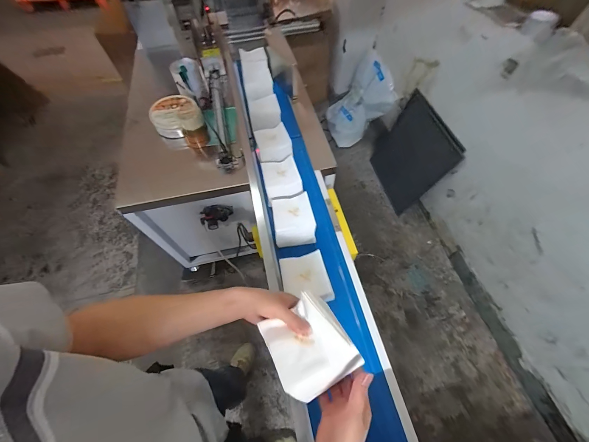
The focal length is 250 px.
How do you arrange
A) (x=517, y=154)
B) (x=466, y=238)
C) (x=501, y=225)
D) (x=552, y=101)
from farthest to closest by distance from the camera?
1. (x=466, y=238)
2. (x=501, y=225)
3. (x=517, y=154)
4. (x=552, y=101)

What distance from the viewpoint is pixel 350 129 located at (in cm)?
205.0

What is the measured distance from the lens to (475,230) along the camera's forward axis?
134.1 cm

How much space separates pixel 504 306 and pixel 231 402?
140.3cm

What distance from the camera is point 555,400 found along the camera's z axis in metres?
1.070

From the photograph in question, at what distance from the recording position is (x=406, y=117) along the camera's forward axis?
5.562ft

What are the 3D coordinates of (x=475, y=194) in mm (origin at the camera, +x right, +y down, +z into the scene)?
(936, -140, 1303)

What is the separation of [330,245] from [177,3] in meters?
1.480

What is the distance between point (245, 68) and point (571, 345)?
1.862 metres

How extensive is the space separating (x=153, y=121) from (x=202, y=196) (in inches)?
15.75

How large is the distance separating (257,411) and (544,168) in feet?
5.241

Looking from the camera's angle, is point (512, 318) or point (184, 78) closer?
point (184, 78)

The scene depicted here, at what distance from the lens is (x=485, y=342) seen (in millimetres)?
1292

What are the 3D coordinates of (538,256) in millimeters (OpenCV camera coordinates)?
(1059, 154, 1092)

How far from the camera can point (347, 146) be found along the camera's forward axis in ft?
6.917

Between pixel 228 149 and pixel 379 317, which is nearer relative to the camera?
pixel 228 149

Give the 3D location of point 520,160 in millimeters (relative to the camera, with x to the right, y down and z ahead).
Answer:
(981, -265, 1093)

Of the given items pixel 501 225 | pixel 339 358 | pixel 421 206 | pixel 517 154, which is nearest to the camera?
pixel 339 358

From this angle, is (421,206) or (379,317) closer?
(379,317)

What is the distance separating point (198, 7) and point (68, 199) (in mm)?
1490

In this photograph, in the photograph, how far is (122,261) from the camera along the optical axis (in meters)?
1.661

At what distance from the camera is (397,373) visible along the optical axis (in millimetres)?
1278

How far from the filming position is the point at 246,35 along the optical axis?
1.540 metres
